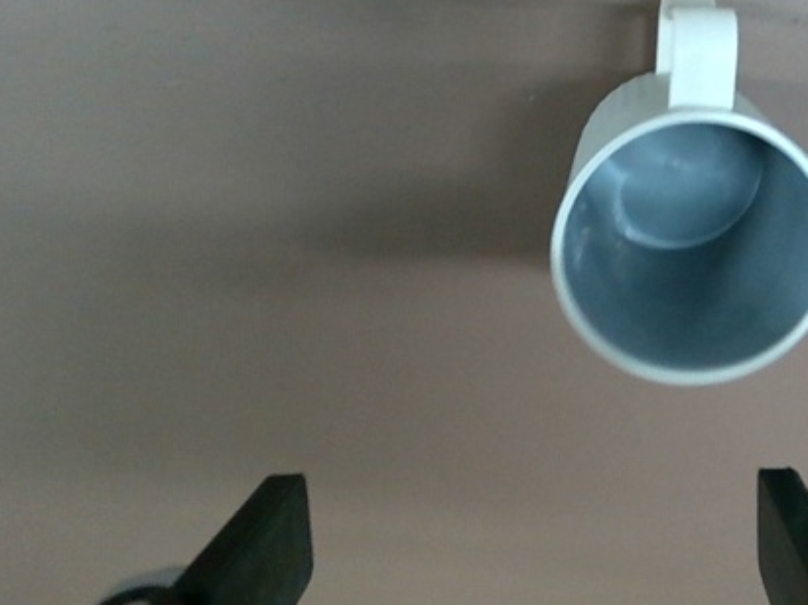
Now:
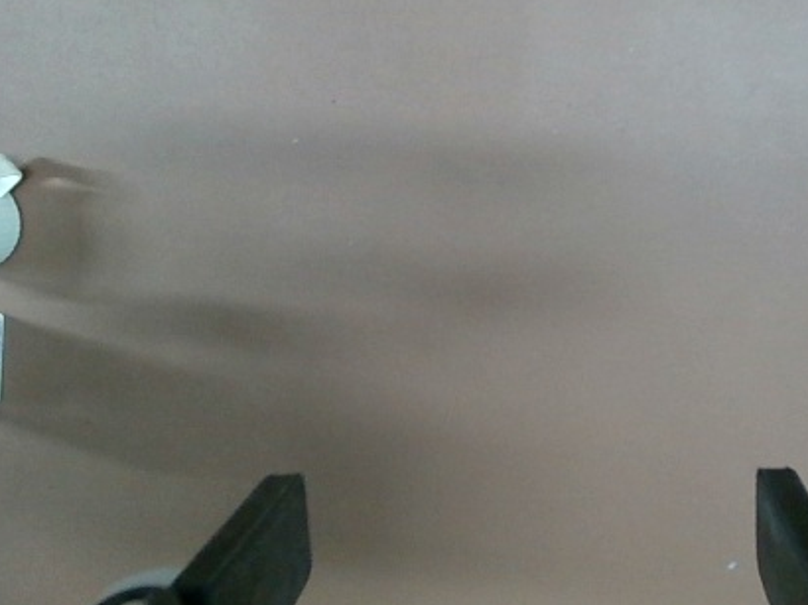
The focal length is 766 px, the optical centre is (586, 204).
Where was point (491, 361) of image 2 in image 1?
[144, 427]
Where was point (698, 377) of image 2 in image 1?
[447, 445]
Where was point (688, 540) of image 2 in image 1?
out of view
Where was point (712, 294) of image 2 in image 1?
[454, 332]
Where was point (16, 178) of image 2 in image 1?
out of view
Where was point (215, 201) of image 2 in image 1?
out of view
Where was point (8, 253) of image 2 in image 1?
out of view
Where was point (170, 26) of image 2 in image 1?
out of view
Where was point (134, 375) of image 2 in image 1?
out of view
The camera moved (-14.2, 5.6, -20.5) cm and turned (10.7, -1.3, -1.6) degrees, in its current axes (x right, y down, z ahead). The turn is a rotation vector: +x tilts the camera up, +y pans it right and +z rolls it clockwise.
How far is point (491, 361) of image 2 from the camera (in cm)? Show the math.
Same point in image 1: (144, 427)
Lens distortion: small
Without the rotation = (144, 427) rotated by (-10.7, 1.3, 1.6) degrees = (127, 575)
Parallax in x = 127 - 491 = -364 px
Pixels from centre = 127 - 586 = -459 px
Depth = (focal length × move right - pixels from centre × move ahead) / parallax = (766 × (-14.2) - (-459) × (-20.5)) / (-364) = (-10877.2 - 9409.5) / (-364) = -20286.7 / (-364) = 55.7 cm
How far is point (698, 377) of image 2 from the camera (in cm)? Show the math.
Same point in image 1: (447, 445)
Lens distortion: small
Without the rotation = (447, 445) rotated by (-10.7, 1.3, 1.6) degrees = (445, 608)
Parallax in x = 445 - 698 = -253 px
Pixels from centre = 445 - 586 = -141 px
Depth = (focal length × move right - pixels from centre × move ahead) / parallax = (766 × (-14.2) - (-141) × (-20.5)) / (-253) = (-10877.2 - 2890.5) / (-253) = -13767.7 / (-253) = 54.4 cm
